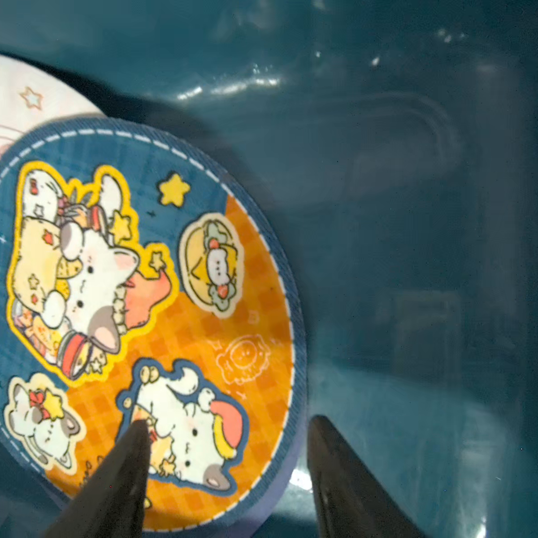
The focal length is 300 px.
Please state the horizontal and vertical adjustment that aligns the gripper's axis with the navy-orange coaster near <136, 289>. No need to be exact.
Left: 38 mm; up: 23 mm.
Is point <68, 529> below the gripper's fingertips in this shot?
Yes.
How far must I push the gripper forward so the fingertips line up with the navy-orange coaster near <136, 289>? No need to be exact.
45 mm.
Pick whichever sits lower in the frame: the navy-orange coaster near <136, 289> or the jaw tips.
The jaw tips.
